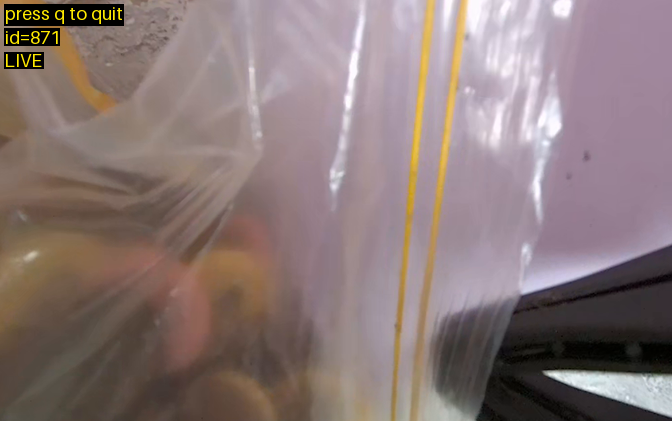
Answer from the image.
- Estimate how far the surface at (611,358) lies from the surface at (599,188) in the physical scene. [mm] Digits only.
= 103
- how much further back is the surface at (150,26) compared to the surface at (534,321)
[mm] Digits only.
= 82
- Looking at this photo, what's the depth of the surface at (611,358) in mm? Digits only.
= 78
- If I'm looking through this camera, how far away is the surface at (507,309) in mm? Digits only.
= 95
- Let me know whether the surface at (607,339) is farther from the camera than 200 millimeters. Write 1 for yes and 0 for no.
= 0
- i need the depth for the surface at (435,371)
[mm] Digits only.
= 114
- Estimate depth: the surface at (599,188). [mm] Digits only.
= 160
